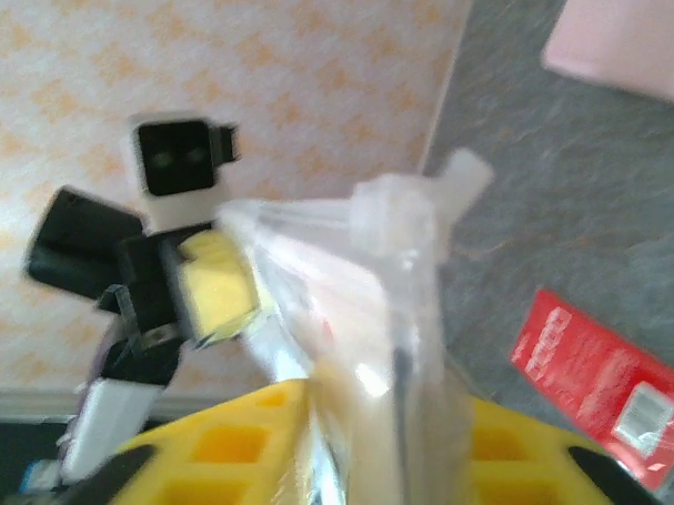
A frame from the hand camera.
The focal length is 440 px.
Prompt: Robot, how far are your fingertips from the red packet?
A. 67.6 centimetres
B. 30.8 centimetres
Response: B

